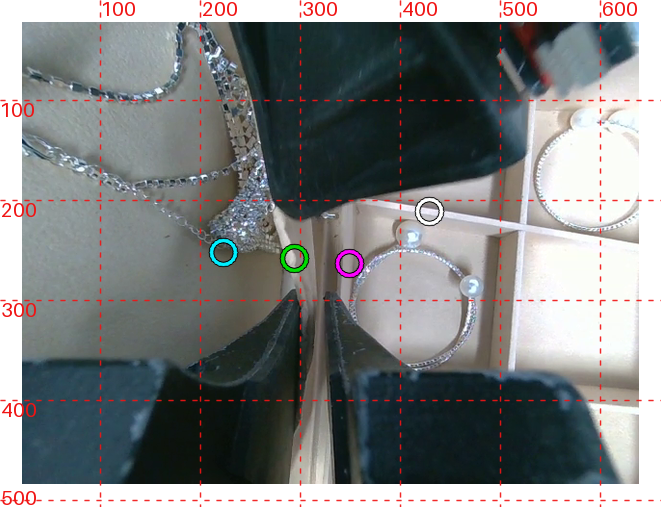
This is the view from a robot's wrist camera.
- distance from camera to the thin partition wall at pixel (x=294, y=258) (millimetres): 132
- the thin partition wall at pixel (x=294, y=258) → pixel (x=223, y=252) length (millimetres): 24
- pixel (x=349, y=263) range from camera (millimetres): 198
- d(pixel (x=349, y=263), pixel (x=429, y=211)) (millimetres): 52
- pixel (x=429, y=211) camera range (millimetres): 204
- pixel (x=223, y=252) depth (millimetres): 128
